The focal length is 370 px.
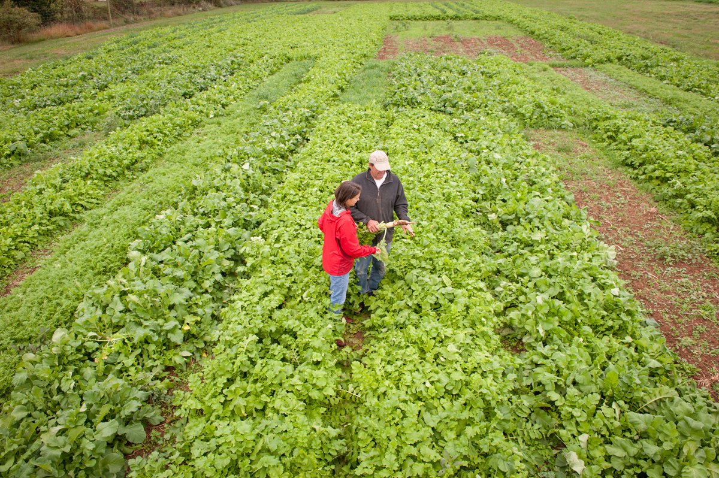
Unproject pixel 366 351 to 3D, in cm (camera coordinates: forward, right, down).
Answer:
(534, 11, 162)

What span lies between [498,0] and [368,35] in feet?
99.1

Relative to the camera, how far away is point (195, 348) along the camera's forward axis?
5.45m

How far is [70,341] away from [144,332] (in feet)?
3.09

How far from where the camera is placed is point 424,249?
6418mm

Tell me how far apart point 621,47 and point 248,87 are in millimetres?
21460

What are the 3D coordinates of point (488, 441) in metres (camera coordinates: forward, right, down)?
(3.92, 1.36, 2.15)

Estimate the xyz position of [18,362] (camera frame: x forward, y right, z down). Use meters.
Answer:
(5.13, -4.73, 1.72)

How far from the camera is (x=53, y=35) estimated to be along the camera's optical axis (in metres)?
27.2

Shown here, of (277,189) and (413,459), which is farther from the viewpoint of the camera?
(277,189)

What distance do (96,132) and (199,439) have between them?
41.5 feet

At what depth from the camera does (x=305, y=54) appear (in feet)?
68.1

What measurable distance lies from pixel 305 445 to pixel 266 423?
0.47 meters

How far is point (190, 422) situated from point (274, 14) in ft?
138

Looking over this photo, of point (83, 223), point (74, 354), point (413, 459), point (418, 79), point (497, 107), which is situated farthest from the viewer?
point (418, 79)

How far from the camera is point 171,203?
27.9ft

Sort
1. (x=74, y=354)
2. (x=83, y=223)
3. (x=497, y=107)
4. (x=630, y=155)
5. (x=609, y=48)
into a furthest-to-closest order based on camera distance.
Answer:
(x=609, y=48)
(x=497, y=107)
(x=630, y=155)
(x=83, y=223)
(x=74, y=354)

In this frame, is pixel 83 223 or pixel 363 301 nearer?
pixel 363 301

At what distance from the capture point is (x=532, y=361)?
4.96m

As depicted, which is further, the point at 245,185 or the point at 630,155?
the point at 630,155

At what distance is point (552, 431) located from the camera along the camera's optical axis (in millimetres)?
4234

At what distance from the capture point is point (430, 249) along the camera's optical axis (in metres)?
6.33

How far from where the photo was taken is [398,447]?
391 cm
